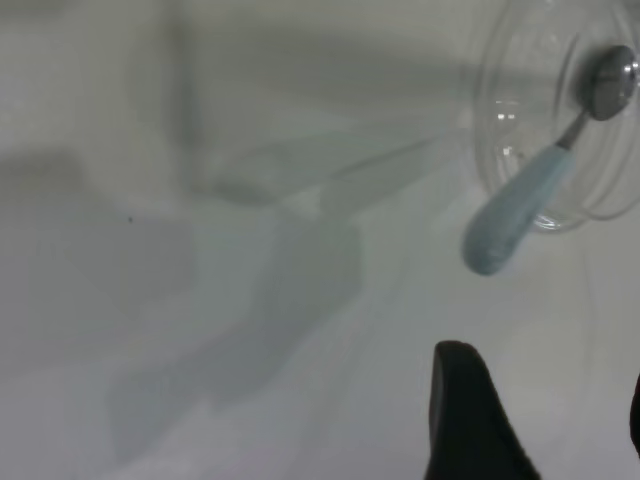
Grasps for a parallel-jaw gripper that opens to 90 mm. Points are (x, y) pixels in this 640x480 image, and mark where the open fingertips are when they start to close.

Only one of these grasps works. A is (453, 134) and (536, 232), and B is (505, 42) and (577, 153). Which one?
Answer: A

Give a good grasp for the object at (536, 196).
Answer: [[424, 167], [535, 233]]

